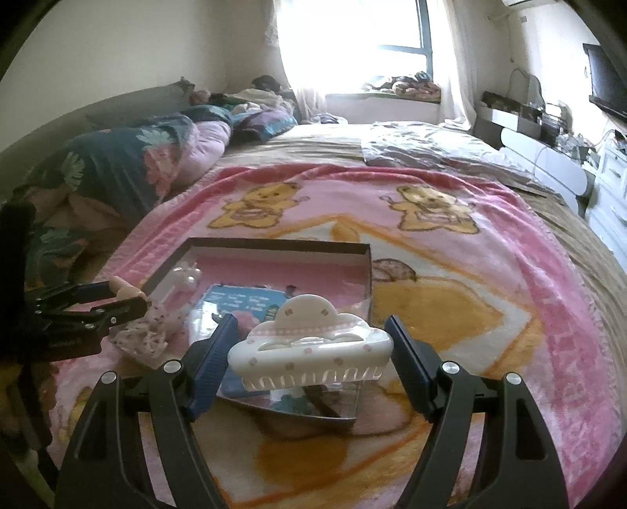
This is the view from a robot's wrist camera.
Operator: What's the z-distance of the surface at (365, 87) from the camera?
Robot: 221.5 cm
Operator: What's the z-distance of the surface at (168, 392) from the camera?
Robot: 5.5 cm
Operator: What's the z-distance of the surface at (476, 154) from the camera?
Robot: 78.2 cm
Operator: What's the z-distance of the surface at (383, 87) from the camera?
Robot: 214.7 cm
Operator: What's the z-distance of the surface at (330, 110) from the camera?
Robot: 233.8 cm
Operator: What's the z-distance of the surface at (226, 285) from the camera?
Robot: 32.6 cm
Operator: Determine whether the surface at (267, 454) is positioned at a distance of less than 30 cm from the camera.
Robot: Yes
